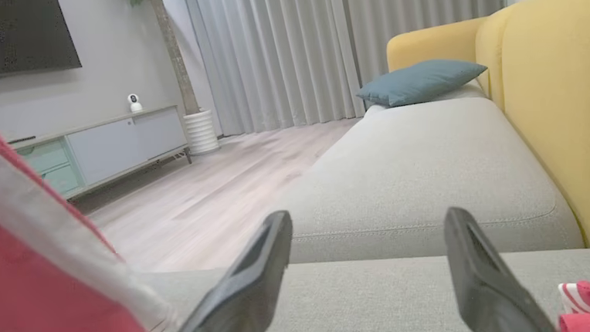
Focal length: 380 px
Q1. If I drew a straight line from point (249, 320) to point (133, 143), how long would it be? [feet] Digits only.
A1. 9.9

Q2. Can you measure point (38, 58) to point (244, 106)? [feet] Digits only.
A2. 6.3

Q3. Could you estimate how far point (57, 181) is from the camera? [feet] Digits only.
A3. 7.7

Q4. Figure out whether point (244, 106) or point (505, 130) is nearer the camera.
A4. point (505, 130)

Q5. What's the distance to point (133, 143) from the camera position? [feet] Digits only.
A5. 9.4

Q6. please estimate depth for point (38, 58)
[feet] Digits only.
A6. 8.7

Q7. the camera and point (473, 257) more than 0.17 ft apart?
A7. Yes

Q8. Is point (249, 320) less than 0.1 ft from the camera?
A8. No

